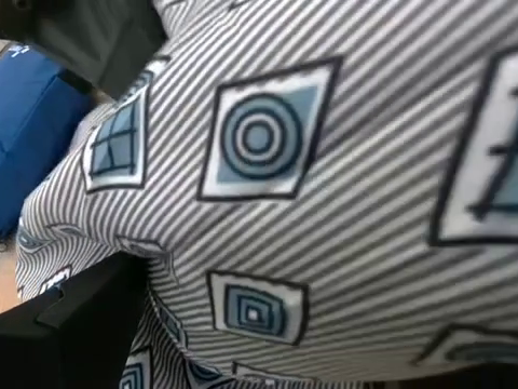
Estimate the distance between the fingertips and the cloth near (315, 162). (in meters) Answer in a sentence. Measured from the fingertips, the cloth near (315, 162) is 0.056 meters away.
